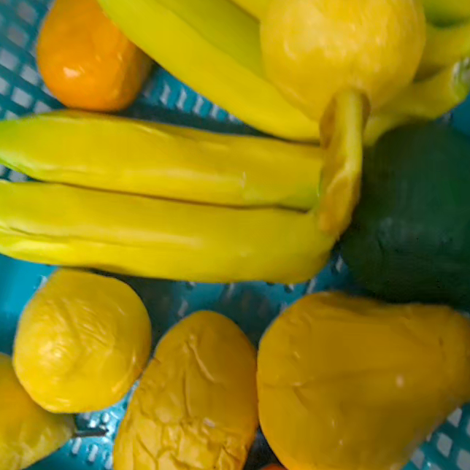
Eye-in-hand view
[request] Quick check: is the yellow fruit at (82, 345) too wide for fingers that open to 3 cm?
(1) No
(2) Yes
[reply] 2
[request] Picture the camera frozen in place: which way must the yellow fruit at (82, 345) move to reach the horizontal centre of the image?
(1) right
(2) left
[reply] 1
